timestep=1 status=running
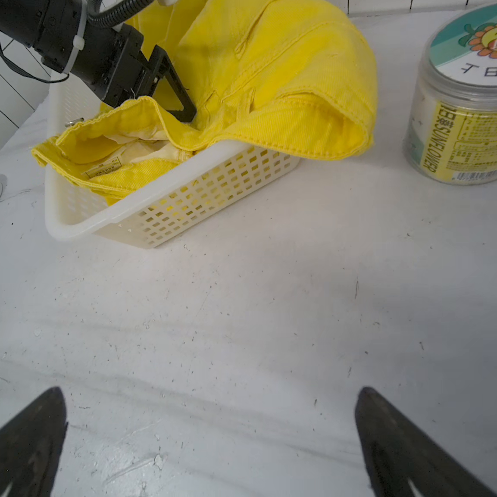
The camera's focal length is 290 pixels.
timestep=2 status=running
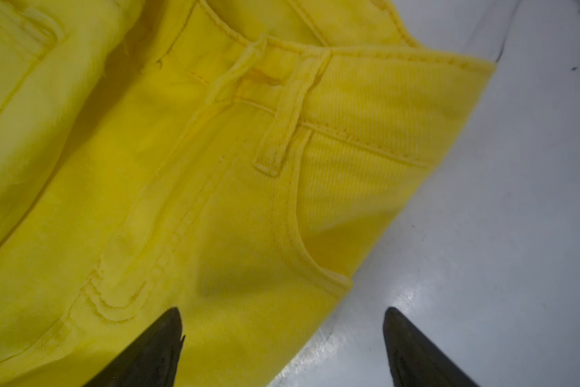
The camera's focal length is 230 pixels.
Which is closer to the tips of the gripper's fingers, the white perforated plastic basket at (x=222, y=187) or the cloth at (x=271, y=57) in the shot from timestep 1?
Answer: The white perforated plastic basket.
